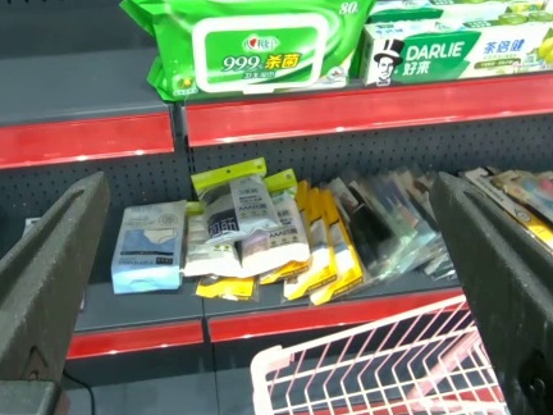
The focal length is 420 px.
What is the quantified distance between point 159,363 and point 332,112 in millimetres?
805

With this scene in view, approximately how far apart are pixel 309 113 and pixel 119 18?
12.81 inches

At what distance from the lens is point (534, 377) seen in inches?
3.44

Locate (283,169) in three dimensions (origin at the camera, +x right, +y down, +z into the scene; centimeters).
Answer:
(1.4, -8.1, 90.4)

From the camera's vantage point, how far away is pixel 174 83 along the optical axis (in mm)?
378

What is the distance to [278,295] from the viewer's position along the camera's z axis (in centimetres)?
76.4

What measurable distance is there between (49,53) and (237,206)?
0.40m

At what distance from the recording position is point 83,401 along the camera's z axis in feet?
3.25

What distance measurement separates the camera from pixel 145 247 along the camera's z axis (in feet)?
2.46

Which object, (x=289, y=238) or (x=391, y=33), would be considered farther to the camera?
(x=289, y=238)

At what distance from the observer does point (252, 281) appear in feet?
2.52

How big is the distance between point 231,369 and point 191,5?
37.41 inches

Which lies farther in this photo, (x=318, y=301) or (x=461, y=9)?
(x=318, y=301)

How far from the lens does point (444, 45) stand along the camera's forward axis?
0.43m

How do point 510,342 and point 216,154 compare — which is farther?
point 216,154

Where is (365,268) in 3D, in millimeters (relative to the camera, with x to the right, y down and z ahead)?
(160, 110, 781)

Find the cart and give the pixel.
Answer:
(378,364)

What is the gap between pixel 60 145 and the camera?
0.38 metres
